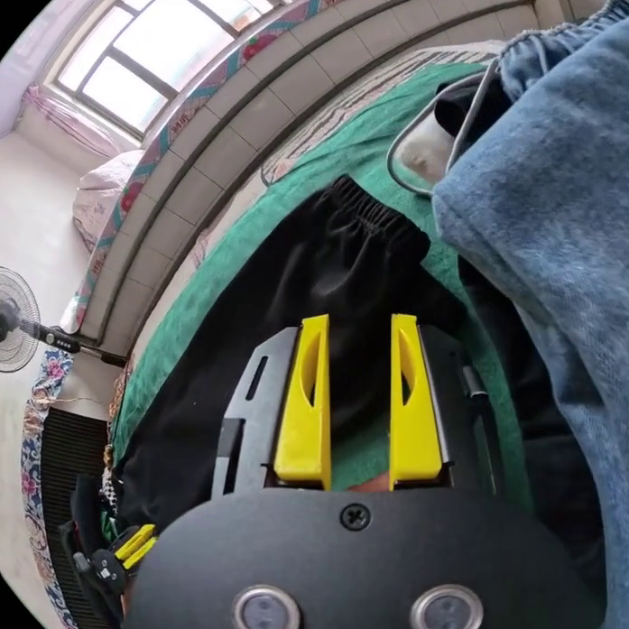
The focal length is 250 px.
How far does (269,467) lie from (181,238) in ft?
5.00

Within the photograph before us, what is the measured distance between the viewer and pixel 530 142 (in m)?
0.07

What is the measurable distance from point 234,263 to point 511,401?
0.48 metres

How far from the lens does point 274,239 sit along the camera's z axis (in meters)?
0.31

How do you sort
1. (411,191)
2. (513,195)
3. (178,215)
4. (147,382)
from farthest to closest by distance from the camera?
1. (178,215)
2. (147,382)
3. (411,191)
4. (513,195)

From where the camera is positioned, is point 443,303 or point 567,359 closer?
point 567,359

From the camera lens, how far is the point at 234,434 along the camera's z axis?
0.07 m

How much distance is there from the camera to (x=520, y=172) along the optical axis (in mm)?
72

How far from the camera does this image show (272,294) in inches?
12.35

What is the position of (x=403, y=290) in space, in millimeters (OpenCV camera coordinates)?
(69, -19, 188)

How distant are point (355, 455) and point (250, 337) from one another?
198 millimetres

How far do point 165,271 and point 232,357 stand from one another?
1.35 m

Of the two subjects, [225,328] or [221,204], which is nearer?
[225,328]

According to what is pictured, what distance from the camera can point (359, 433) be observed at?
204 mm

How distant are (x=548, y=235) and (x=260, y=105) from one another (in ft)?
4.44

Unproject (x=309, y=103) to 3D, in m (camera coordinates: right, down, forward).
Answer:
(-0.072, -1.020, 1.006)

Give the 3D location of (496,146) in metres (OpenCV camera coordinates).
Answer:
(0.077, -0.078, 0.080)

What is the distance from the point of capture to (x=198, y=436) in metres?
0.36

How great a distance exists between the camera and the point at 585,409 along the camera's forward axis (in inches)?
2.31

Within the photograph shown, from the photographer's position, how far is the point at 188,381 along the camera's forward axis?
0.42 m

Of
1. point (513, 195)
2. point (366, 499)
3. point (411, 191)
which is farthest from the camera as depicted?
point (411, 191)

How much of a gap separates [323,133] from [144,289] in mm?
1422
